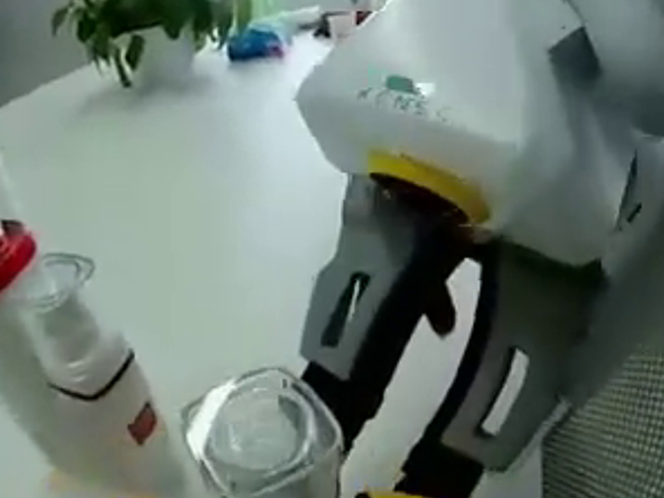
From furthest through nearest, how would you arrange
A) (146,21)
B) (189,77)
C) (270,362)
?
(189,77) > (146,21) > (270,362)

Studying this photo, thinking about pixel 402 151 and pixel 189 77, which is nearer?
pixel 402 151

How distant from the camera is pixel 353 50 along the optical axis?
0.09 m

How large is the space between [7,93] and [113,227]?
3047 mm

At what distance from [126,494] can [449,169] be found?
203mm

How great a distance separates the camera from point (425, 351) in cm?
27.0

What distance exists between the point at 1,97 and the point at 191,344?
3290 millimetres

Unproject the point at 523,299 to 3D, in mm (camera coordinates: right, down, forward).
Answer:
(54, 13, 124)

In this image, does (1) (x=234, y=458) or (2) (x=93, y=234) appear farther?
(2) (x=93, y=234)

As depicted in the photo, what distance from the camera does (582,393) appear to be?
11.2 centimetres

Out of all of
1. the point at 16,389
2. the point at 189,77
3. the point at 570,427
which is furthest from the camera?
the point at 189,77

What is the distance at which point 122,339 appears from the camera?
154mm

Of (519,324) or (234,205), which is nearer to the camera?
(519,324)

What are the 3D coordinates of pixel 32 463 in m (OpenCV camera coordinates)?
(-0.155, 0.113, 0.197)

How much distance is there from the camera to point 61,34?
230.6 centimetres

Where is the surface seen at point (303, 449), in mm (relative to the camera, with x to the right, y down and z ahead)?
(-6, 50, 112)

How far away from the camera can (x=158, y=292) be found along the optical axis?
0.32 metres

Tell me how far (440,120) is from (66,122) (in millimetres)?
863

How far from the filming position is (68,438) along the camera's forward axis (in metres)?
0.17

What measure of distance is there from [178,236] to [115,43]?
0.61 meters

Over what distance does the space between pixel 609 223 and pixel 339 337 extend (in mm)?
95

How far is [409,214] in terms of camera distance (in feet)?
0.47

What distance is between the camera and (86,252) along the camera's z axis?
1.214 ft
